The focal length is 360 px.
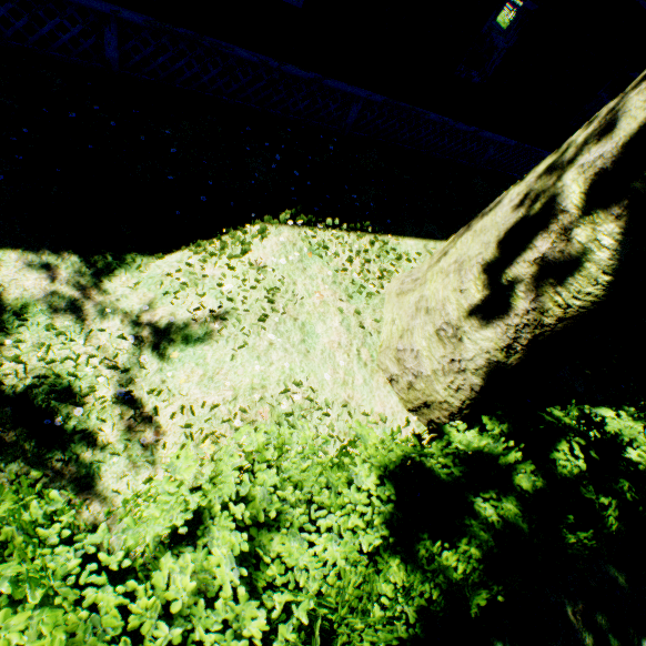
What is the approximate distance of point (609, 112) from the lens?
11.1 feet

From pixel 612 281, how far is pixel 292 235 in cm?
377

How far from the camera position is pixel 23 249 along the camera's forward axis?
13.0 ft

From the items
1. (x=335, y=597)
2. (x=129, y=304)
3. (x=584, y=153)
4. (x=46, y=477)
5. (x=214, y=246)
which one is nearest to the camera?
(x=335, y=597)

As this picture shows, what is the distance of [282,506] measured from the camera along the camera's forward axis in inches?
80.9

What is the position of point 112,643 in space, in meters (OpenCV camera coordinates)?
(-1.00, 1.52, 1.61)

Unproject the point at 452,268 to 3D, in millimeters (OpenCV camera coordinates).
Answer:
(1589, -673, 4471)

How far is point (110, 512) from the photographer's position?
223 cm

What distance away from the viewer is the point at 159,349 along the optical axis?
3.90m

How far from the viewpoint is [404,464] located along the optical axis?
2.65m

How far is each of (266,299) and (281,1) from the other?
5.62 meters

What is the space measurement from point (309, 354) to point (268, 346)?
1.68 ft

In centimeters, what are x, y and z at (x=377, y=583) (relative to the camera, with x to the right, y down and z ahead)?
(34, 160, 216)

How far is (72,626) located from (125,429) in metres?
2.20

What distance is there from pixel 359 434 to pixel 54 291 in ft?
12.2

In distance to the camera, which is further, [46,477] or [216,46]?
[216,46]

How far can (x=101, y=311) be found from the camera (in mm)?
3953

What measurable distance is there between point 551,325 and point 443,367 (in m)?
1.11

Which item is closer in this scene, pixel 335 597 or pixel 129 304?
pixel 335 597

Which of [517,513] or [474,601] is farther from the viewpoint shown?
[517,513]

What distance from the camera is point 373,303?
17.2ft

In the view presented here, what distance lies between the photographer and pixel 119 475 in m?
3.18

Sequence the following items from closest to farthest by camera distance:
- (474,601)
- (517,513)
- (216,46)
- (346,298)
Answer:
1. (474,601)
2. (517,513)
3. (346,298)
4. (216,46)
